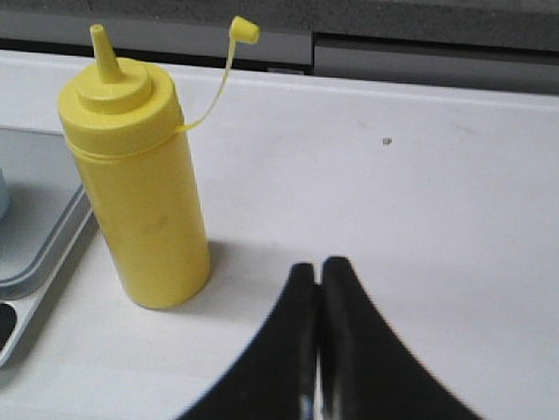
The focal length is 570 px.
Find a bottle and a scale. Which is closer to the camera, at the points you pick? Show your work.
Bottle: pixel (118, 109), depth ≈ 28.4 cm
Scale: pixel (5, 268), depth ≈ 37.2 cm
Compare the depths: 28.4 < 37.2
Closer to the camera: bottle
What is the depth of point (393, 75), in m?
0.592
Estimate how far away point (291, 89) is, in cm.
57.4
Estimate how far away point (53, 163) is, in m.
0.442
